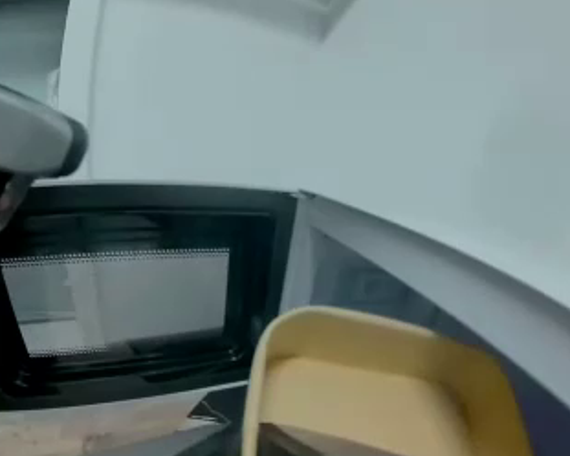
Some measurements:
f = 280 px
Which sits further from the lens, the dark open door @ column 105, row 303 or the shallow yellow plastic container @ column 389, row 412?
dark open door

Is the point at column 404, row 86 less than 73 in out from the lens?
Yes.

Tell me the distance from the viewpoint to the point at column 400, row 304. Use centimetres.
39.3

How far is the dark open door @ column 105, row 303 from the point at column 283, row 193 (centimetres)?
20.4

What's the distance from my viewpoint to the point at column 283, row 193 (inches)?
10.5

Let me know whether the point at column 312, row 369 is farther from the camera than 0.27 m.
No.

